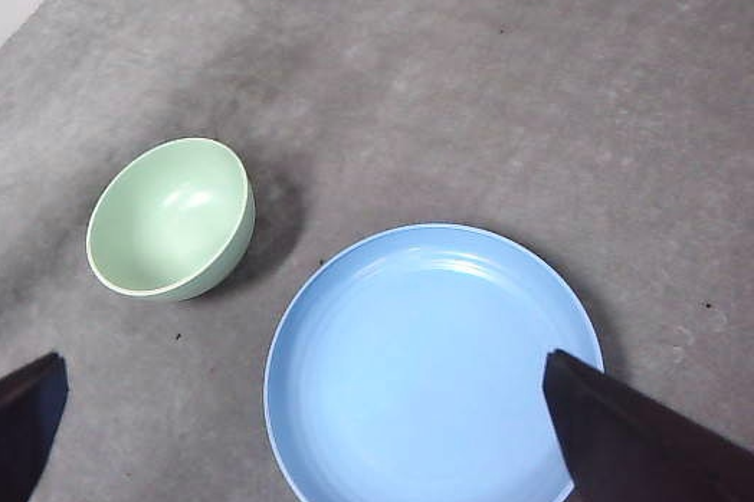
Where would you grab the green bowl seen at column 173, row 219, its right or left side, to pull it out toward the nearest side edge of the image?
A. right
B. left
Answer:
B
In normalised coordinates running from -1 at the right edge to +1 at the left edge, is the green bowl seen at column 173, row 219's horizontal coordinate negative or positive?
A. negative
B. positive
Answer:
B
